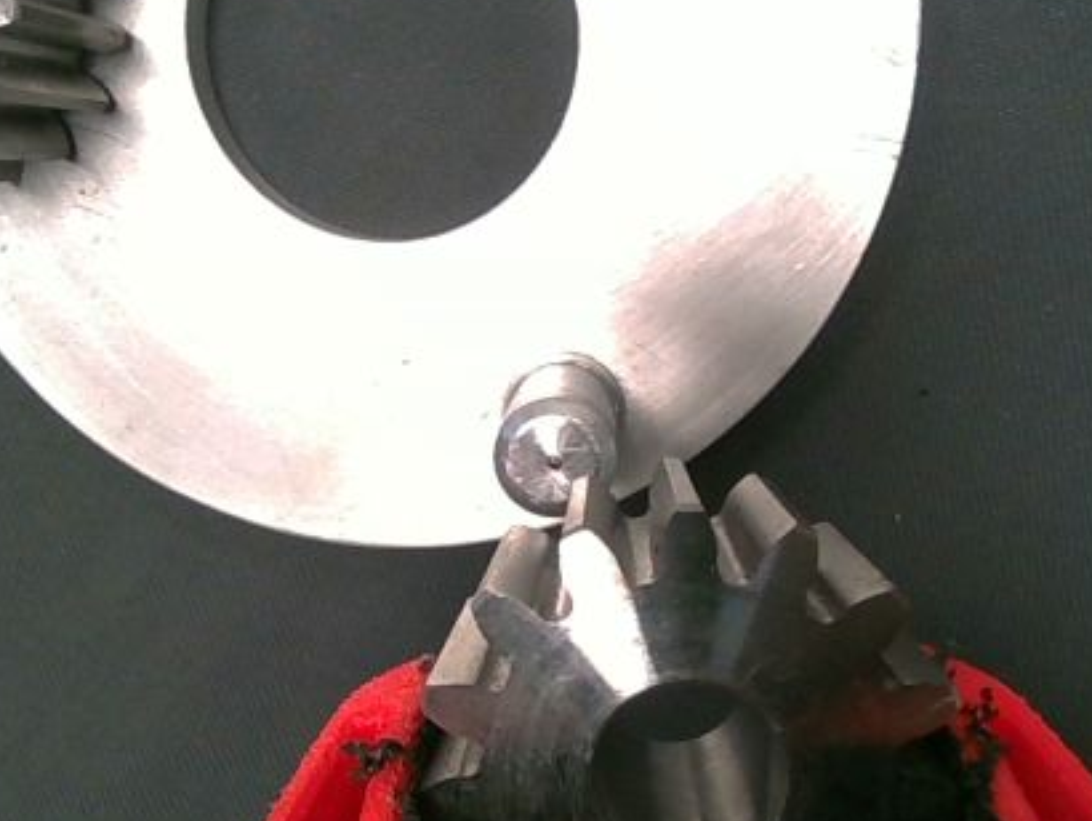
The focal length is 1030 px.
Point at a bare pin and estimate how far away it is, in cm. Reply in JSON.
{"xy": [552, 438], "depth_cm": 11.5}
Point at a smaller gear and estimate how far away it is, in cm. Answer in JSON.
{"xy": [693, 790], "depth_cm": 8.0}
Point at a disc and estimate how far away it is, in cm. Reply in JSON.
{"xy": [787, 190], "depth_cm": 13.5}
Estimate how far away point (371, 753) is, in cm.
7.8
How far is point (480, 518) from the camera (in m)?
0.145
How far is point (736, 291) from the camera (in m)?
0.138
